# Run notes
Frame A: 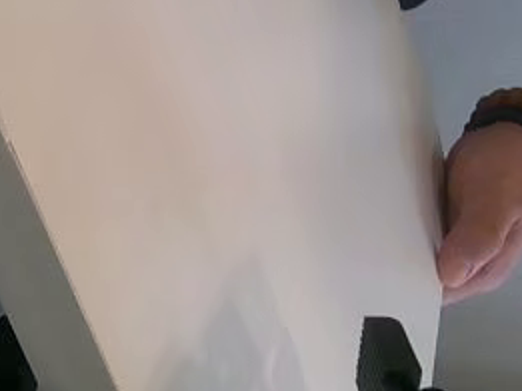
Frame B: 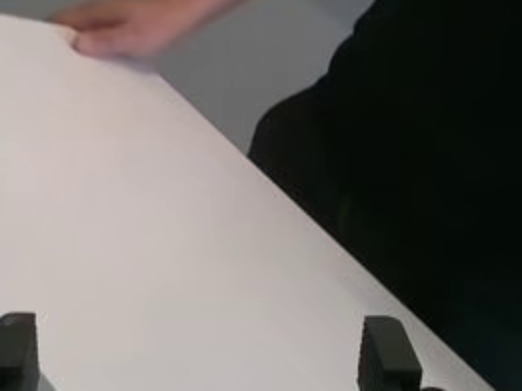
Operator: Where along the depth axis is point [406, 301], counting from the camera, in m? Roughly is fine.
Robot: 0.72
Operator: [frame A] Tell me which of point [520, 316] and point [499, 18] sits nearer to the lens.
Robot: point [499, 18]
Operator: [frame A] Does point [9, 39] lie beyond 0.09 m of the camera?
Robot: Yes
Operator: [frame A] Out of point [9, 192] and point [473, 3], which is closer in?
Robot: point [9, 192]
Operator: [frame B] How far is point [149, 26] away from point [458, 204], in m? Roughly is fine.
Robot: 0.29
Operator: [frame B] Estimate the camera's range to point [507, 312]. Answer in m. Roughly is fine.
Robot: 0.70
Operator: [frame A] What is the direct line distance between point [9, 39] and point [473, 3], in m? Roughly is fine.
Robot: 1.27
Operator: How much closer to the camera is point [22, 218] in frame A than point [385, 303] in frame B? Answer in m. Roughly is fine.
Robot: 0.49
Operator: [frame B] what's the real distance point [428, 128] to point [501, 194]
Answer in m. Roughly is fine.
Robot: 0.08
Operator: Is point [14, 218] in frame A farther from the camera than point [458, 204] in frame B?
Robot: No
